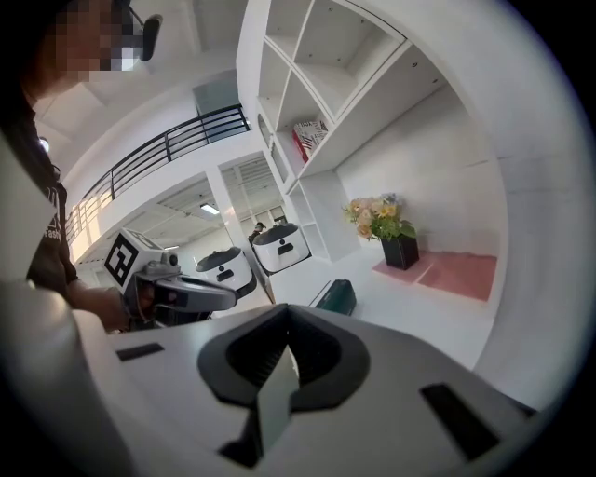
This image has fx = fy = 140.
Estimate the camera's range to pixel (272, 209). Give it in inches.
186.2 in
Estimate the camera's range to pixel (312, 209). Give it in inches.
29.6 in
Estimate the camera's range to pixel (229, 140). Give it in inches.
77.1 in
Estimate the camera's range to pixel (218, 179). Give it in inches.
76.6 in
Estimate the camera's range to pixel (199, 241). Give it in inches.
179.8 in
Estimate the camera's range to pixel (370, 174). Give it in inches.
22.5 in
